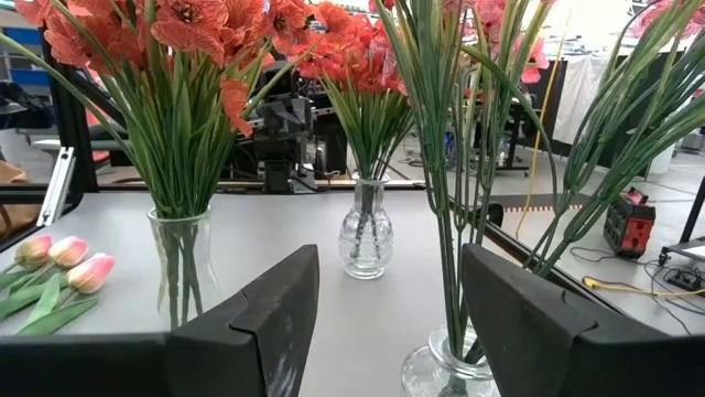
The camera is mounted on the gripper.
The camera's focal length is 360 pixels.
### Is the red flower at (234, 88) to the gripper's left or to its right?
Left.

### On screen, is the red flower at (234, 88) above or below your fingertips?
Above.

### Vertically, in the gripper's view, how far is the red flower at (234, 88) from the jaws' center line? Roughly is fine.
Up 4 cm.

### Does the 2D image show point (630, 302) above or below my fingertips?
Below.

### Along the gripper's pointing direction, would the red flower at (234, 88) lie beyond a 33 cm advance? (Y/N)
N.

